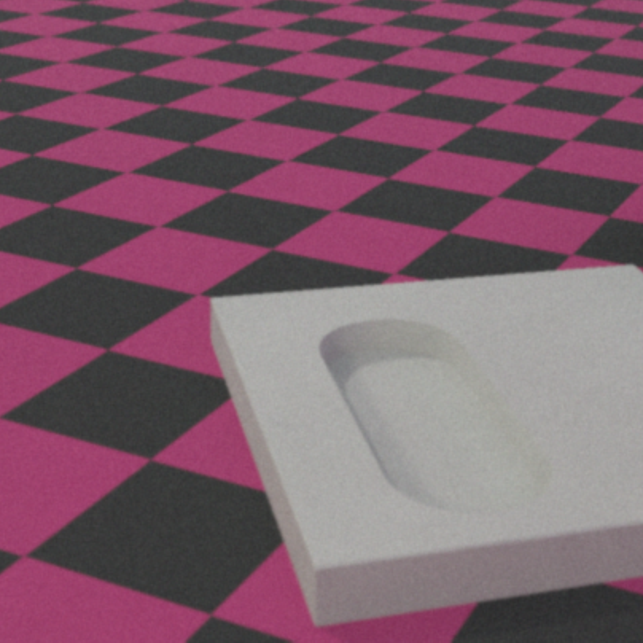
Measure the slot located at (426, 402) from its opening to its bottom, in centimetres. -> 0.9
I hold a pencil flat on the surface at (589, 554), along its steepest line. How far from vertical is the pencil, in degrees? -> 0
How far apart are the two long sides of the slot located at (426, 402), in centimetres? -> 3.7
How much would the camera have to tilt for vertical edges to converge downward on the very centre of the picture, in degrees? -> 66
